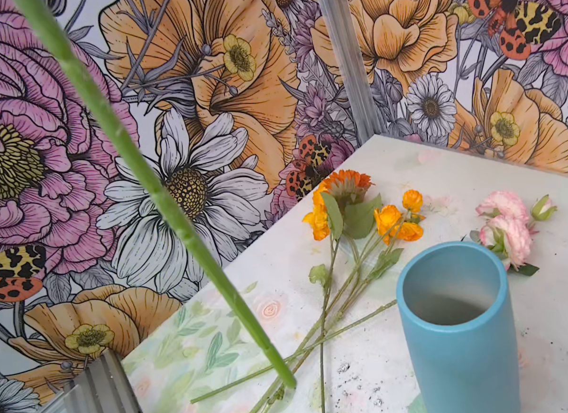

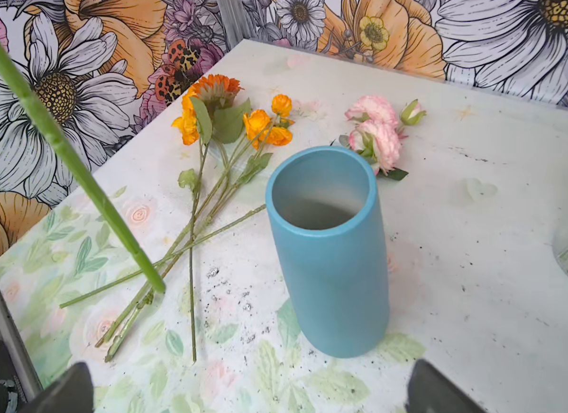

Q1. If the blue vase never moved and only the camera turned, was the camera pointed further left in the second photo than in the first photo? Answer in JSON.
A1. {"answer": "no"}

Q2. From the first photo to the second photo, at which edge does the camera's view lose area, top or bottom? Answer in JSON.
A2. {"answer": "top"}

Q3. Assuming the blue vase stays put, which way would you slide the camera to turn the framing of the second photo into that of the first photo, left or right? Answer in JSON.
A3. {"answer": "left"}

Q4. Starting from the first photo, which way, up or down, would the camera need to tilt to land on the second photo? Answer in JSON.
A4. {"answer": "down"}

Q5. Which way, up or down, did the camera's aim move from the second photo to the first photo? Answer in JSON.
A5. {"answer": "up"}

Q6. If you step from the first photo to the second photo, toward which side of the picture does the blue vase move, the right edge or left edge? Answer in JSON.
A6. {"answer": "left edge"}

